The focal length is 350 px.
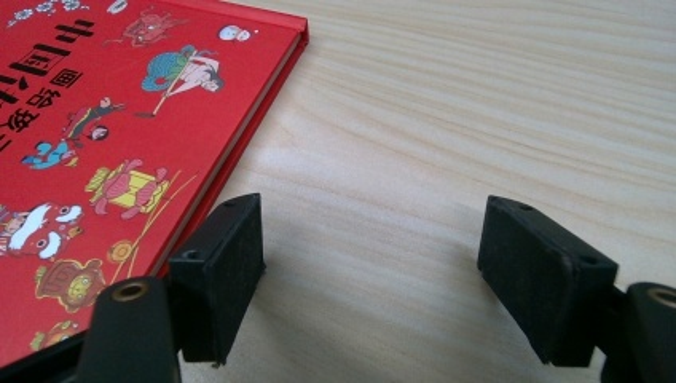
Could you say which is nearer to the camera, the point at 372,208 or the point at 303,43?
the point at 372,208

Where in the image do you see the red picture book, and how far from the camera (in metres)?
(120, 136), 0.117 metres

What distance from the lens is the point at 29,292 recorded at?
3.53 inches

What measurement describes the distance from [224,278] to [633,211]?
0.130 metres

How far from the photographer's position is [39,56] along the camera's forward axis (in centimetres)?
13.7

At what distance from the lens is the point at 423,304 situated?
0.099 metres

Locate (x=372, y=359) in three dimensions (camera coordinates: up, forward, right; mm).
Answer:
(-45, 92, 9)

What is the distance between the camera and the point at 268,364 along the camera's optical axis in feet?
0.300

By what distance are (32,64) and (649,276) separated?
0.228m

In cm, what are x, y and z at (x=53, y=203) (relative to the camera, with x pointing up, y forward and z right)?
(-0.4, 10.3, -8.5)

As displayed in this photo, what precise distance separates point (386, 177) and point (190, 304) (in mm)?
78

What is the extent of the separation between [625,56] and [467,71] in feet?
0.238

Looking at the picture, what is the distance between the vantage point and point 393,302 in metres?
0.100

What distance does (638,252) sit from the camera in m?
0.107

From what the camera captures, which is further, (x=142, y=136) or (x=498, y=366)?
(x=142, y=136)

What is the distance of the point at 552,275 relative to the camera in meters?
0.065

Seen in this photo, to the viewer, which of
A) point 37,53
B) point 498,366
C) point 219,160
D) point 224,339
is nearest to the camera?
point 224,339

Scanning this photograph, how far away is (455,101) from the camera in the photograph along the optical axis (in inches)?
5.50
